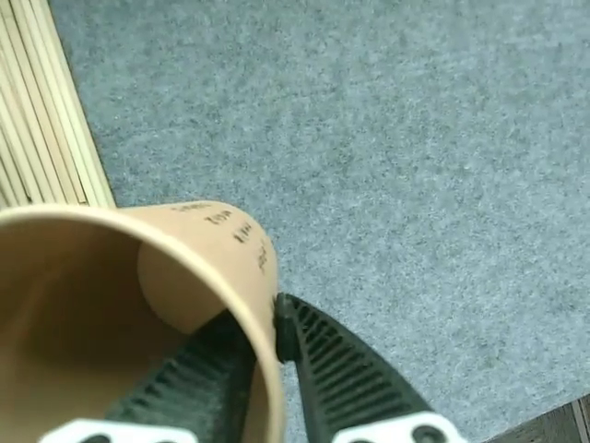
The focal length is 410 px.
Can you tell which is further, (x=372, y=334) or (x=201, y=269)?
(x=372, y=334)

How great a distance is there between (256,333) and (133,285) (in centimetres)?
10.0

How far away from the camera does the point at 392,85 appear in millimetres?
294

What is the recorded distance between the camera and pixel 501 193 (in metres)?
0.313

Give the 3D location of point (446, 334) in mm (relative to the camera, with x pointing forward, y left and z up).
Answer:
(310, -105, -83)

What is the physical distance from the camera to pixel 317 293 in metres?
0.292

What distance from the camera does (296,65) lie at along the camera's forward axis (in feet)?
0.924

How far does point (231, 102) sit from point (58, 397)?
20.2 cm

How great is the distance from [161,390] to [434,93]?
0.910 feet

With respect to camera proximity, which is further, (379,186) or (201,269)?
(379,186)

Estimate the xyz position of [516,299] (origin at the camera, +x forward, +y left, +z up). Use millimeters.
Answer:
(318, -161, -59)

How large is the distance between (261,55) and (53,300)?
205mm

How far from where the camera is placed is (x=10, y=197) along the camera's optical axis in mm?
247

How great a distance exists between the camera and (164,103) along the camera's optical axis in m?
0.268

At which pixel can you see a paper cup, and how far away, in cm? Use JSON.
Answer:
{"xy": [111, 277], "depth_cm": 15.8}

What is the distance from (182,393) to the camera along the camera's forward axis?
8.5cm

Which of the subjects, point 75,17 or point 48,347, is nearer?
point 48,347

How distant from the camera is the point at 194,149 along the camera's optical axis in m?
0.272

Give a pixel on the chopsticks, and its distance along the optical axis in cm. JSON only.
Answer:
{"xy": [37, 111], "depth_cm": 24.7}
